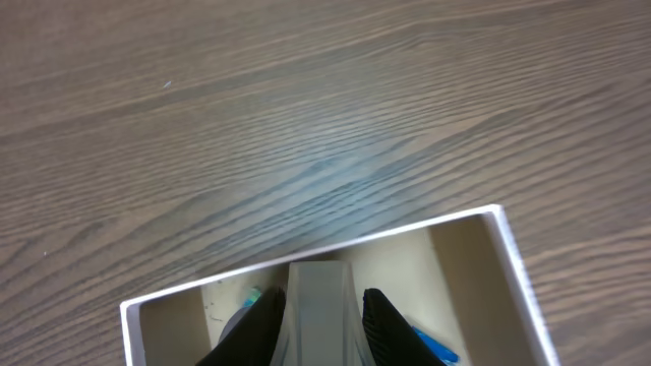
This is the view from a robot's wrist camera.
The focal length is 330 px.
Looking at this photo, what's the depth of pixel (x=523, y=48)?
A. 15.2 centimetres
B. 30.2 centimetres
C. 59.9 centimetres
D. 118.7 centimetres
B
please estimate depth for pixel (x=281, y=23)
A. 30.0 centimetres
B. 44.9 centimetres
A
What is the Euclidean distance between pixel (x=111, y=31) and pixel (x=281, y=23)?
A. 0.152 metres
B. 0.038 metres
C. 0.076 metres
A
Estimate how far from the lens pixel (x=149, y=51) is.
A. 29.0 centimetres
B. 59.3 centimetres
A
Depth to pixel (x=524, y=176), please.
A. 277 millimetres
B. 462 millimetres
A
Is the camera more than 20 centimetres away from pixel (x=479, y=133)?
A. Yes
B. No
A
